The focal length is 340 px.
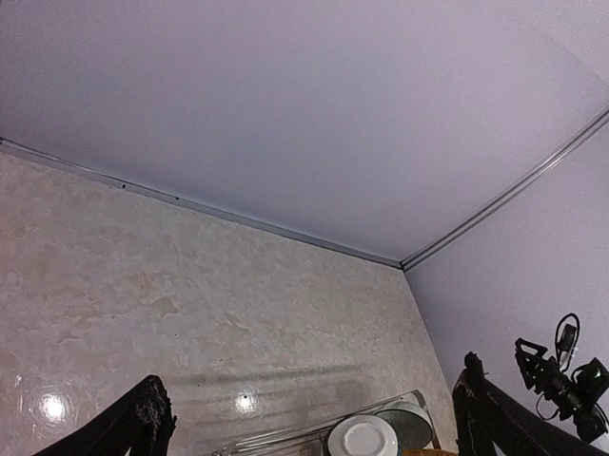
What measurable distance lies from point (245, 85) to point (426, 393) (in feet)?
2.60

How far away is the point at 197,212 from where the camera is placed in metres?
0.58

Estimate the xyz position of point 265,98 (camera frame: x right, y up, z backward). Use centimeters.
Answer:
(-5.9, 19.2, -46.8)

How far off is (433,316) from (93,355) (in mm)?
952

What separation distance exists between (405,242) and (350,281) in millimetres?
290

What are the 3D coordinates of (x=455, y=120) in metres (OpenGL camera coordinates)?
(0.298, 0.215, -0.600)

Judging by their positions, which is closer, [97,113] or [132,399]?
[132,399]

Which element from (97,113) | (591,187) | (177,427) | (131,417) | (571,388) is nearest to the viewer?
(131,417)

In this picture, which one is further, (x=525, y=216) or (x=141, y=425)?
(x=525, y=216)

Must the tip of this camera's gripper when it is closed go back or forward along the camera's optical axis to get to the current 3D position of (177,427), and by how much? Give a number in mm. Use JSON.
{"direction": "forward", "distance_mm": 245}

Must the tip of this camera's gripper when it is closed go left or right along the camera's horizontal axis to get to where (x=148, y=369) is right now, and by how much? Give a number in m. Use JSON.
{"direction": "left", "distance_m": 0.195}

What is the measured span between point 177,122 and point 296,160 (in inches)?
8.78

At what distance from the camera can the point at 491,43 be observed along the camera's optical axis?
0.46m

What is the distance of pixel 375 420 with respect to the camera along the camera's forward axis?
40.0 centimetres

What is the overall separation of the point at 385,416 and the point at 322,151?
466mm

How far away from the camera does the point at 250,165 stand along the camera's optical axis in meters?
0.58

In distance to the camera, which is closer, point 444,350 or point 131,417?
point 131,417

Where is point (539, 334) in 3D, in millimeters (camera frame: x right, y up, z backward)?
(648, -296, -744)

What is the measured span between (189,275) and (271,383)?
0.21 m

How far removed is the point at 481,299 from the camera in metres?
0.90

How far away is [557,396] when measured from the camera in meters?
0.46

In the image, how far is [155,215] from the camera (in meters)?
0.51

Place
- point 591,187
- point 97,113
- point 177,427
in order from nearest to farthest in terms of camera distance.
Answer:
point 177,427
point 97,113
point 591,187

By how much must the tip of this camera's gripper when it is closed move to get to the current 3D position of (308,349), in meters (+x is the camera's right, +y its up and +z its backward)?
(0.005, -0.164, -0.477)

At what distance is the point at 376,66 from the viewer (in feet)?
1.52

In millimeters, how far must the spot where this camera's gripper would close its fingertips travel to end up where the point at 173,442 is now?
344

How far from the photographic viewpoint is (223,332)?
47.2 centimetres
